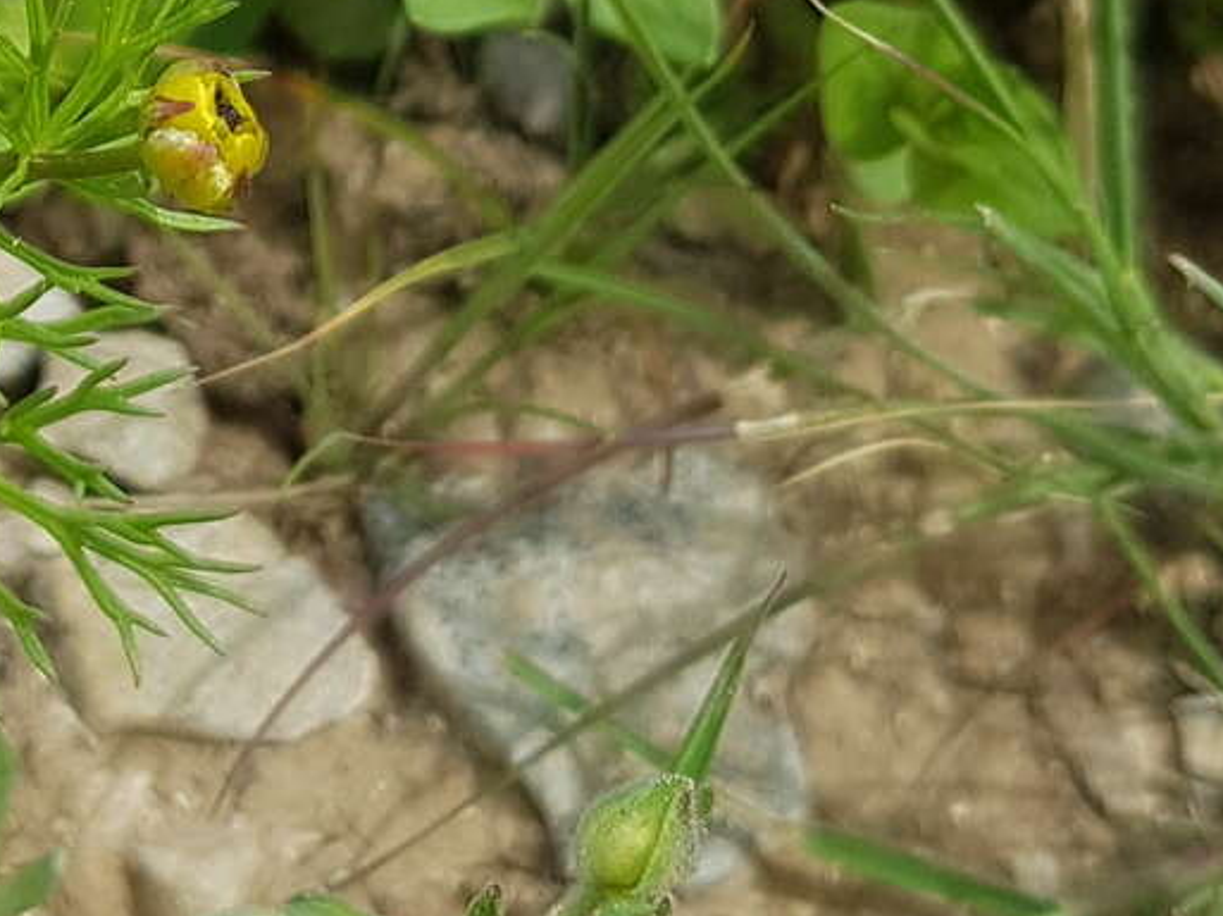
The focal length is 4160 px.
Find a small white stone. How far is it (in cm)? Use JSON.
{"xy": [220, 647], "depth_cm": 27.1}
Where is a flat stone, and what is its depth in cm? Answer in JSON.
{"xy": [606, 628], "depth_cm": 27.5}
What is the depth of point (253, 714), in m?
0.272
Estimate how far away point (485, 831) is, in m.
0.268
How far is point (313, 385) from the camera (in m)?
0.281
